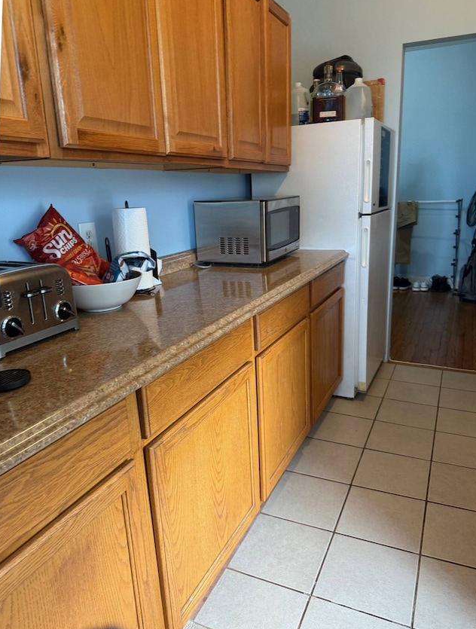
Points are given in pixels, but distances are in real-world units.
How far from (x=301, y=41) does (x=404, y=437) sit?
246 cm

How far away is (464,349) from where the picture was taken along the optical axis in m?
3.35

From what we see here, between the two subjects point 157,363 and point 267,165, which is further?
point 267,165

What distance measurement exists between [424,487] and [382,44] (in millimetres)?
2466

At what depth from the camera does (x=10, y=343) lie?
101 cm

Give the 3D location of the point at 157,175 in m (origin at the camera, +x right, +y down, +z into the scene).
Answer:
(-0.34, -0.60, 1.99)

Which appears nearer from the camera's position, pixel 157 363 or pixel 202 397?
pixel 157 363

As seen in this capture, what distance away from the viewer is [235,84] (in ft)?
6.03

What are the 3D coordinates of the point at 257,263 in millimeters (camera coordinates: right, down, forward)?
(89, -228, 2063)

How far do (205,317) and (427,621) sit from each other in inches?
42.7

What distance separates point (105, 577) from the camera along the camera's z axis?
0.93 meters

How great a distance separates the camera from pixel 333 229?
250 cm

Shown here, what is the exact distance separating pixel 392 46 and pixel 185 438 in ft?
8.77

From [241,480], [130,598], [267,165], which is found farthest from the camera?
[267,165]

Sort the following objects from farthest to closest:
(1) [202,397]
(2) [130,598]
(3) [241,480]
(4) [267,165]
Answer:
(4) [267,165]
(3) [241,480]
(1) [202,397]
(2) [130,598]

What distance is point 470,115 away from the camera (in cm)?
476

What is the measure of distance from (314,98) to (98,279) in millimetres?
1686

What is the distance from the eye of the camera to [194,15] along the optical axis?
1570 mm

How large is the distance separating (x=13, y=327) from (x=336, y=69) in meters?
2.38

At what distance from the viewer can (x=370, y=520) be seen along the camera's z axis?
1741 millimetres

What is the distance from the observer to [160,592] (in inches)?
44.2

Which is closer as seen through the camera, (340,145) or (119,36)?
(119,36)

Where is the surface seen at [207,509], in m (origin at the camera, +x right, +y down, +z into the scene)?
(-0.09, 0.55, 1.31)
